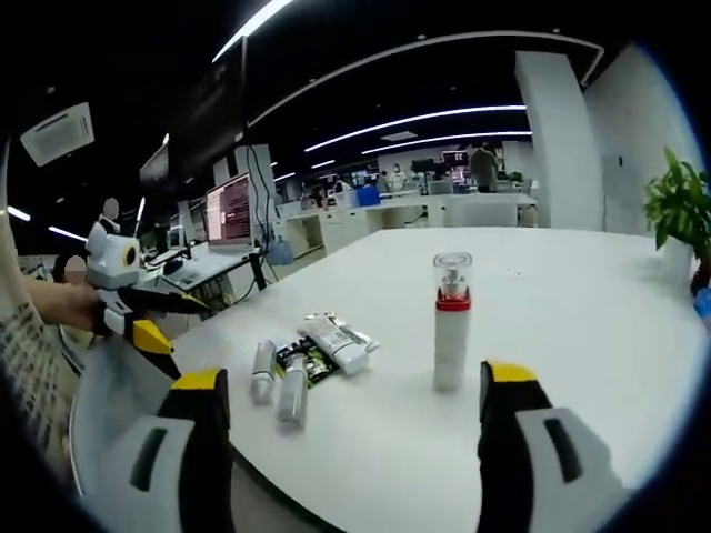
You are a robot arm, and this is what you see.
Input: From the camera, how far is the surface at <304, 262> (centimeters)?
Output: approx. 360.0 cm
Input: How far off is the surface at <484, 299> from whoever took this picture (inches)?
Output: approx. 16.4 in
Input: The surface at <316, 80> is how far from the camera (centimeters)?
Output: approx. 234.1 cm
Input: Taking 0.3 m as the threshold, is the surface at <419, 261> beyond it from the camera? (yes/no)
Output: yes
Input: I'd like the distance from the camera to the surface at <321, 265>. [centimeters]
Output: approx. 84.2 cm
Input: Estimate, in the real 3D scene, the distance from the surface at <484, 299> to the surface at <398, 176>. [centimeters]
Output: approx. 500.9 cm
